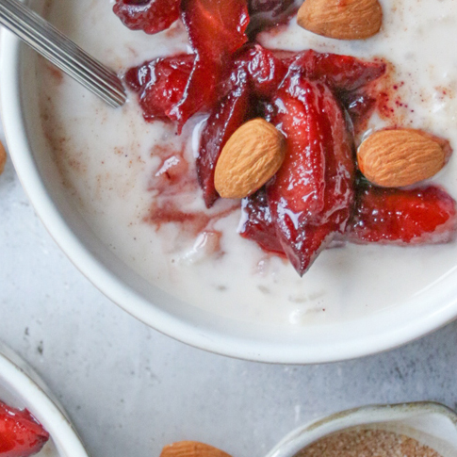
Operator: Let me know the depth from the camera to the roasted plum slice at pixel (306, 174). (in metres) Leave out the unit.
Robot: 0.345
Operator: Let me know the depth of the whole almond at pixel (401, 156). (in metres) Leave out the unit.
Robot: 0.343
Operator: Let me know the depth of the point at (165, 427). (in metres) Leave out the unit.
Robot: 0.410
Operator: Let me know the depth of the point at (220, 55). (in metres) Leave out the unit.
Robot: 0.346
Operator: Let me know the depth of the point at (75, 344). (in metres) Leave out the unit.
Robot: 0.407
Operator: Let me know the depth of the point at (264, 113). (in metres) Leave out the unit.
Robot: 0.353
